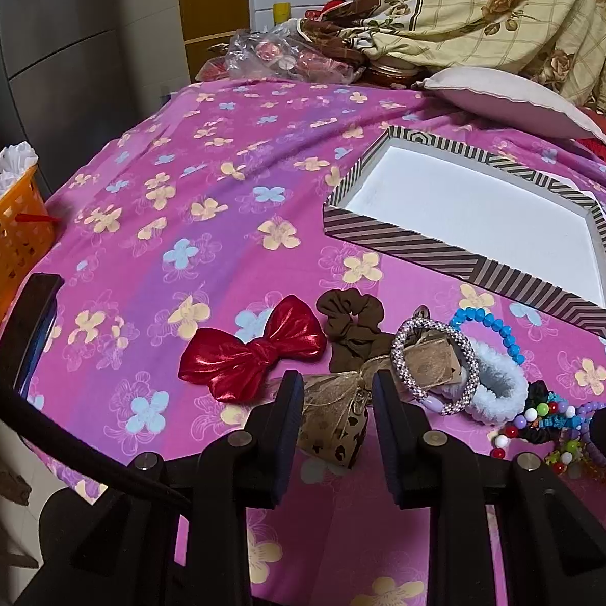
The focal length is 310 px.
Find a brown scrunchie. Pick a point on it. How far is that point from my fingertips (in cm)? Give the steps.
Where the fingertips would meet: at (339, 381), depth ≈ 13.1 cm
Brown scrunchie: at (357, 342), depth ≈ 21.0 cm
Forward = object depth - fingertip depth = 21.0 - 13.1 = 7.9 cm
Right of the fingertips ≈ 1.2 cm
Down from the fingertips ≈ -0.6 cm
Straight-line distance = √(forward² + right² + down²) = √(7.9² + 1.2² + (-0.6)²) = 8.0 cm
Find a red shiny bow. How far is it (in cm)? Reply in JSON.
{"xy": [215, 358], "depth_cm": 20.9}
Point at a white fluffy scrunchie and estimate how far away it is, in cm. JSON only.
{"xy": [498, 399], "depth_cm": 16.8}
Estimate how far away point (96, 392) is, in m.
0.198
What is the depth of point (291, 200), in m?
0.324
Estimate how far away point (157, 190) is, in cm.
33.3
